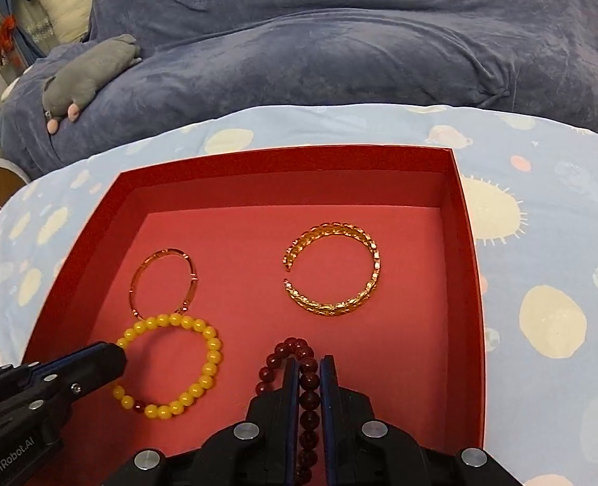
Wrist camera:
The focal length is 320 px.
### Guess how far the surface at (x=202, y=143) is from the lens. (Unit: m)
Its depth is about 0.322 m.

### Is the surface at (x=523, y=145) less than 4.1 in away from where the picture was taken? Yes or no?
No

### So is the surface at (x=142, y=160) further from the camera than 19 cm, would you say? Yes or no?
Yes

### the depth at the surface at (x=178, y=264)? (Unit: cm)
It's 21.6 cm away.

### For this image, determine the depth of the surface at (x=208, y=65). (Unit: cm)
72.1 cm, roughly.

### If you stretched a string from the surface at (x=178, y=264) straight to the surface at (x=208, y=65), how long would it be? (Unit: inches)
About 28.1 in, straight-line.

